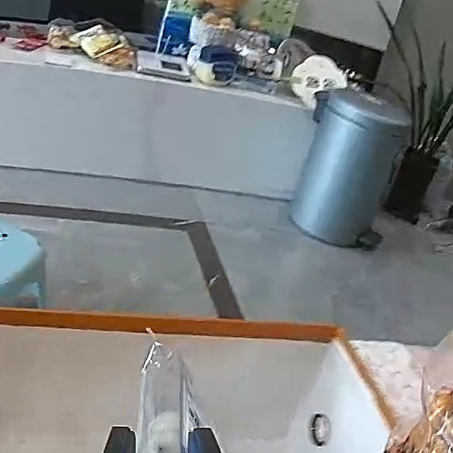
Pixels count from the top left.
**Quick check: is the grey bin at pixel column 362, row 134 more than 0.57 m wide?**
no

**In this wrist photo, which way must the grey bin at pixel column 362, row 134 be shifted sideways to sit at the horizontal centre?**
left

